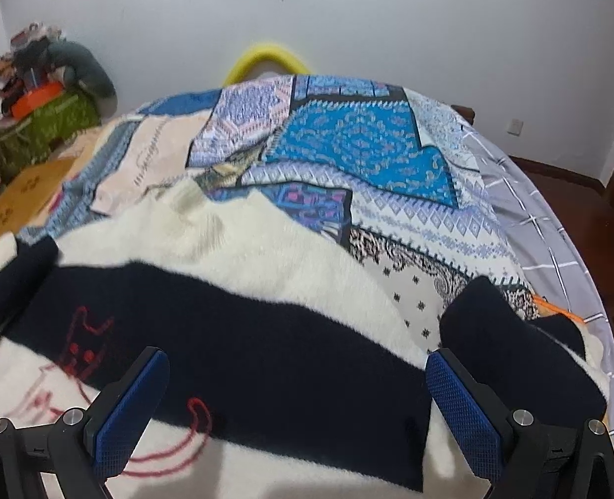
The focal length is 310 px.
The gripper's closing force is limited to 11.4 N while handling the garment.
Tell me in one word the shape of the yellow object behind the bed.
Curved
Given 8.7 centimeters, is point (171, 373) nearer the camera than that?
No.
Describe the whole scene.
A cream and black knitted garment with a red line drawing of a cat is spread out on a bed covered in patterned patchwork fabric. Two gripper fingers with blue pads reach in from the bottom corners. Behind the bed are a pale wall, a yellow curved object and a pile of assorted items on the left.
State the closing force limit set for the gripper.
The gripper's closing force is limited to 11.4 N.
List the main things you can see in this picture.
Sweater, patchwork bedding, gripper fingers, wall outlet, cluttered pile
